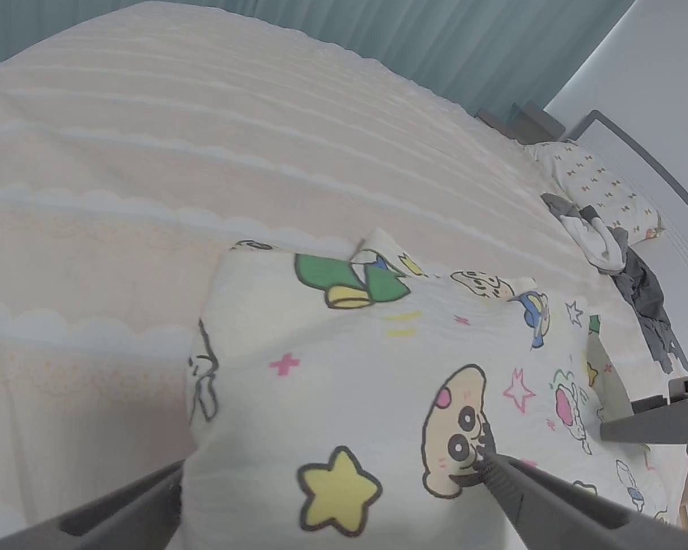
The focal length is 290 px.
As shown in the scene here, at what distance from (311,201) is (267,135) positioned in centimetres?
9.5

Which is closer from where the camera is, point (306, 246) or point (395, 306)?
point (395, 306)

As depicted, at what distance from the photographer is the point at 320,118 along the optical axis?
333mm

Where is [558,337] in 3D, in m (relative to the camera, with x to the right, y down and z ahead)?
(0.151, 0.039, 0.174)

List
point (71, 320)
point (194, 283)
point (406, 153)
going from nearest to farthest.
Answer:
1. point (71, 320)
2. point (194, 283)
3. point (406, 153)

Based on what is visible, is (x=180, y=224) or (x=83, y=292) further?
(x=180, y=224)

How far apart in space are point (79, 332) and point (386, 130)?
42.3 cm

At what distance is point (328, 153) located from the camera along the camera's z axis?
0.276 m

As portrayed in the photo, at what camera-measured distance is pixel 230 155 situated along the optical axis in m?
0.210

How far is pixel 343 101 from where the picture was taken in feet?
1.388

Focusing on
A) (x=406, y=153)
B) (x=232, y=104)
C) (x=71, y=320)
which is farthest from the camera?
(x=406, y=153)

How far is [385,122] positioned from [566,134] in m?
1.666

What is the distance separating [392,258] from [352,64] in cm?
77.0

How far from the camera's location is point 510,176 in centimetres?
62.7

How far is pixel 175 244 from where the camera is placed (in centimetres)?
14.0

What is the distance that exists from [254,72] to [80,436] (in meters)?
0.458

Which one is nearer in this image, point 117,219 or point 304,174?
point 117,219

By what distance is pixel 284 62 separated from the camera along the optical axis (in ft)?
1.539

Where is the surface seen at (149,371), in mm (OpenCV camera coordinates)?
(-75, 35, 96)

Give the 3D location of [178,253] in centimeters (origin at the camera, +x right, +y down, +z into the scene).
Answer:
(-8.3, -1.2, 13.7)

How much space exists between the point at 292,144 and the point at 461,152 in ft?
1.345

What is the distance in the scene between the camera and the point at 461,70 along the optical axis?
1.306m

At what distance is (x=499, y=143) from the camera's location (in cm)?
97.6
